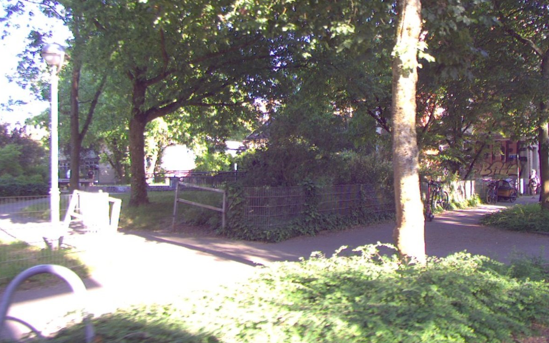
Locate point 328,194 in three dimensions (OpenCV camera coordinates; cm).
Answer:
(157, 64, 1327)

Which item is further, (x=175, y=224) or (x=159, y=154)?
(x=159, y=154)

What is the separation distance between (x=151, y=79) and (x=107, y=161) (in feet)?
128

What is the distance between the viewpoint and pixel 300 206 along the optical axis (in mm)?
11419

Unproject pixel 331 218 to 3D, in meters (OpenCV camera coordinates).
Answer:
(1.46, 1.15, 11.65)

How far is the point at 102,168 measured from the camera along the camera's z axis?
63.7 metres

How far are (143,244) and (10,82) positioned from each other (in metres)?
10.2

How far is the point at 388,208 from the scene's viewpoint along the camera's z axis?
15077 millimetres

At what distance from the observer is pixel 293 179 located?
11950 millimetres

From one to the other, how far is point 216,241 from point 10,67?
11075 mm

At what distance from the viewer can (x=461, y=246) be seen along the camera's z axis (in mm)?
9084

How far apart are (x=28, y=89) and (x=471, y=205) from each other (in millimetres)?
19403

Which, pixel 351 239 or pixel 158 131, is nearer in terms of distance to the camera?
pixel 351 239

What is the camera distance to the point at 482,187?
22.3 meters

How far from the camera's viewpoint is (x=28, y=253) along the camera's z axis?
7404 mm

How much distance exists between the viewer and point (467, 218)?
14858 mm

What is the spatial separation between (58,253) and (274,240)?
4260 mm

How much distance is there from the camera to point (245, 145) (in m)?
10.8

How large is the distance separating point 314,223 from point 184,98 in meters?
7.19

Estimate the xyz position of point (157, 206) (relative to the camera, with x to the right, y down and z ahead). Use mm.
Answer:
(-3808, 1084, 15204)

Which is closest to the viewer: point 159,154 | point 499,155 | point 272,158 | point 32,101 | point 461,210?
point 272,158

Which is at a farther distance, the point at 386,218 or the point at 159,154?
the point at 159,154

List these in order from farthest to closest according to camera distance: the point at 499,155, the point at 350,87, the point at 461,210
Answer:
the point at 499,155
the point at 461,210
the point at 350,87
